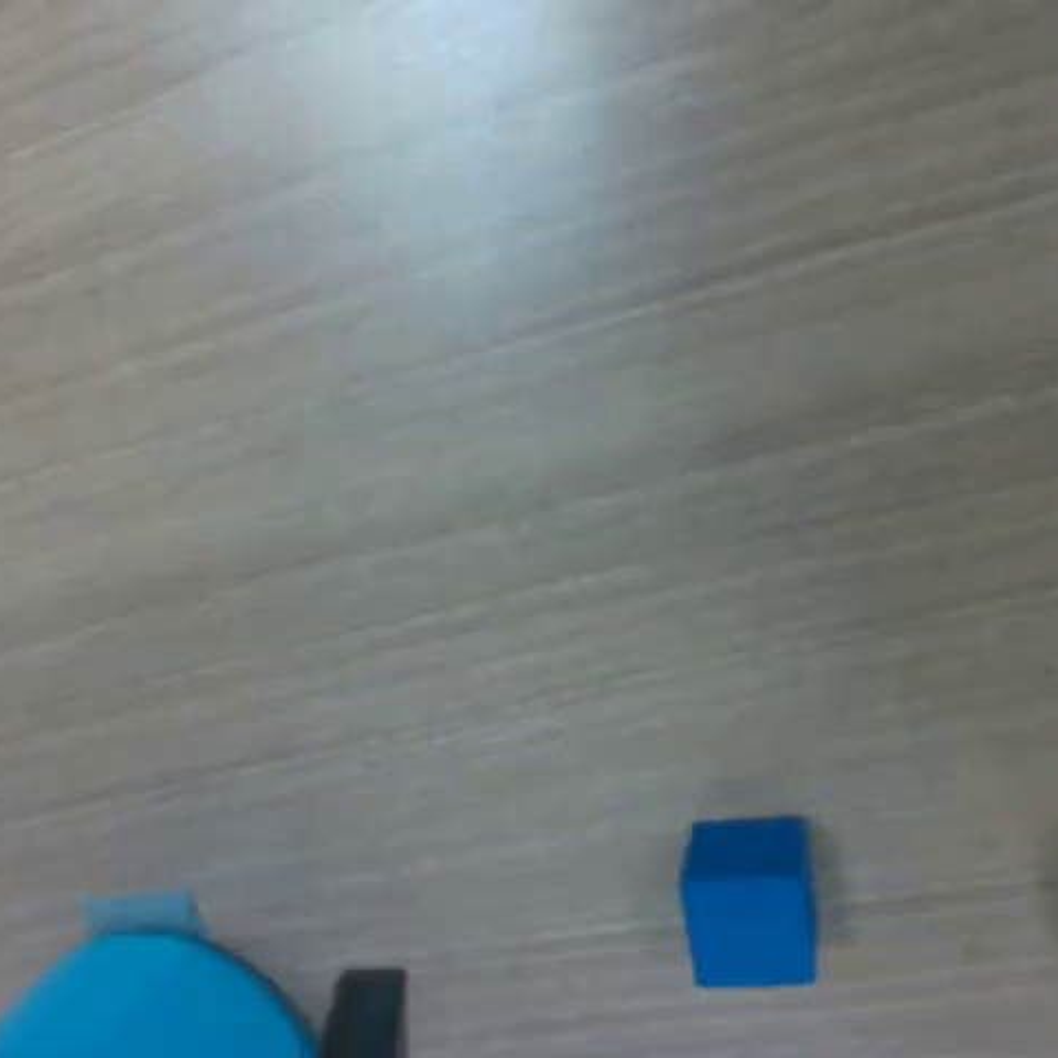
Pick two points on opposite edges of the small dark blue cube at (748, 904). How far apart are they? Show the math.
Real size ~ 3.6 cm
Edges: (748, 818), (748, 986)
Apparent size = 986 - 818 = 168 px
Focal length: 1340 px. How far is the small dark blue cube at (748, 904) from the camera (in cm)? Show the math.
Depth = focal length * real size / apparent size = 1340 * 3.6 / 168 = 28.7 cm
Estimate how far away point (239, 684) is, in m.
0.327
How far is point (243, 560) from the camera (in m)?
0.318
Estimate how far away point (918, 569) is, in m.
0.282
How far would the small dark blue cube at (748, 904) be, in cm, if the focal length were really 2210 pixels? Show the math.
Depth = focal length * real size / apparent size = 2210 * 3.6 / 168 = 47.4 cm
